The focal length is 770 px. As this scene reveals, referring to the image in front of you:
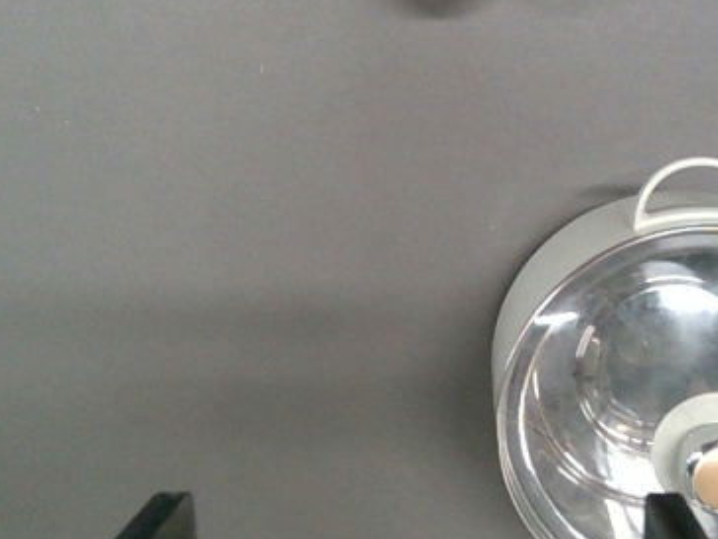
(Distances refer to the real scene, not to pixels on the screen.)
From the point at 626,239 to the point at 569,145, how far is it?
130 millimetres

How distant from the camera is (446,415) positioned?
1.916ft

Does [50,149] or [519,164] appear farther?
[50,149]

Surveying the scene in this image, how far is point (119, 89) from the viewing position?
1.875 feet

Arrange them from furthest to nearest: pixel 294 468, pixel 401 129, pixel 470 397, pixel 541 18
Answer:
pixel 294 468, pixel 470 397, pixel 401 129, pixel 541 18

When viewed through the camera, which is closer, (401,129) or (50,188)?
(401,129)

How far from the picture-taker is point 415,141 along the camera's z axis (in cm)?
54.2

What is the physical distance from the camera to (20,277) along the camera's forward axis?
61.9 centimetres

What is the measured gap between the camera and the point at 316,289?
0.579 m

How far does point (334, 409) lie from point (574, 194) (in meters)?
0.245

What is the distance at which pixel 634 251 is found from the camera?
16.33 inches

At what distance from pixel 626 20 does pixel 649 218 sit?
16.1 cm

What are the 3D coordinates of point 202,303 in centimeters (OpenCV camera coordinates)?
(-11.7, 2.5, 59.7)

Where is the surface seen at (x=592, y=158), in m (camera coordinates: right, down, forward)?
(0.165, -0.078, 0.522)

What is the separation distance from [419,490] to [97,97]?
1.249 feet

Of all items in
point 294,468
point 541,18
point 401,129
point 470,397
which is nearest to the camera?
point 541,18

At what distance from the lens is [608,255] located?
0.416m

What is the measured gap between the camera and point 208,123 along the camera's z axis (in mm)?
565

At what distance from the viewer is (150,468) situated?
637 mm

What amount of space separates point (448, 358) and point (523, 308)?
0.390 feet

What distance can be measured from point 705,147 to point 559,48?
12.4 centimetres

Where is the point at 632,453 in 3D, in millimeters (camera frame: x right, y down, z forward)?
(196, 132, 532)

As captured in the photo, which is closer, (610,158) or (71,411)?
(610,158)
